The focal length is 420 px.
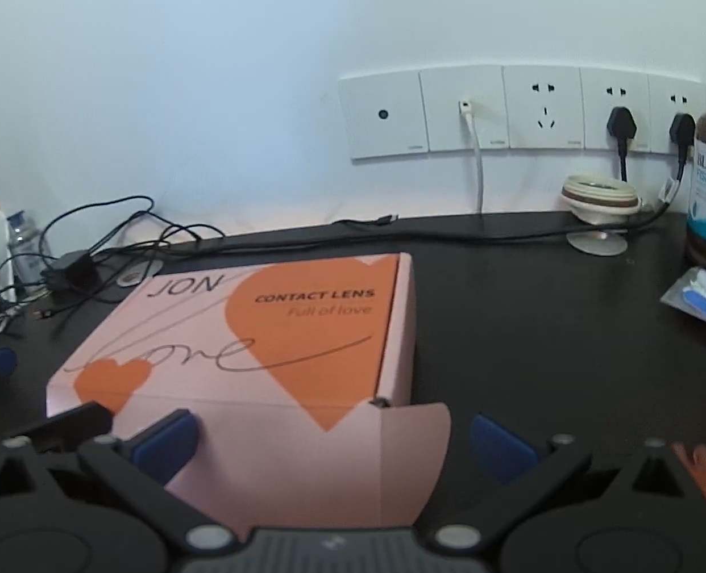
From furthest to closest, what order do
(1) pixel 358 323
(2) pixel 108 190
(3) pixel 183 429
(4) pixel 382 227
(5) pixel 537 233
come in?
(2) pixel 108 190 → (4) pixel 382 227 → (5) pixel 537 233 → (1) pixel 358 323 → (3) pixel 183 429

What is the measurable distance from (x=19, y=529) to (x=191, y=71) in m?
0.500

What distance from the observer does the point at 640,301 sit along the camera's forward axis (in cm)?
25.0

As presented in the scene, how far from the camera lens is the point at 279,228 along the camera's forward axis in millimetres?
499

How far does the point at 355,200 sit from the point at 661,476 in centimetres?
42.7

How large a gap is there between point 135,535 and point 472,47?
44.9 cm

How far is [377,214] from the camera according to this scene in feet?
1.536

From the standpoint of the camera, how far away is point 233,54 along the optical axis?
16.10 inches

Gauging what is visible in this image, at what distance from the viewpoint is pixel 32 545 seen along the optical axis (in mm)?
40

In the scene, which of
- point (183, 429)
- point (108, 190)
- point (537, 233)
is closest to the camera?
point (183, 429)

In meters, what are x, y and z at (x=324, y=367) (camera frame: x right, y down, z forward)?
(-0.010, 0.028, 0.143)

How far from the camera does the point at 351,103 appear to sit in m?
0.413

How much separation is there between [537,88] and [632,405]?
0.324m

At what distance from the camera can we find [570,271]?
0.300 meters

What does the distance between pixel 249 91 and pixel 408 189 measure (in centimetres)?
21.0

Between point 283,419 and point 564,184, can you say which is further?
point 564,184

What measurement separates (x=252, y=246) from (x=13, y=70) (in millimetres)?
533

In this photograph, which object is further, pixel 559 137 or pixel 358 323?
pixel 559 137

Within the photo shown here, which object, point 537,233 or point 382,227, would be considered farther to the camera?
point 382,227

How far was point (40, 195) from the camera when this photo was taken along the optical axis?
0.543 metres

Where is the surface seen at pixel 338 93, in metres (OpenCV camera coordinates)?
(-0.013, -0.204, 0.413)

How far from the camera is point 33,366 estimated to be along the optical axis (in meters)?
0.299

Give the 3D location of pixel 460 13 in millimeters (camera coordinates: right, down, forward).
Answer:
(111, -275, 350)
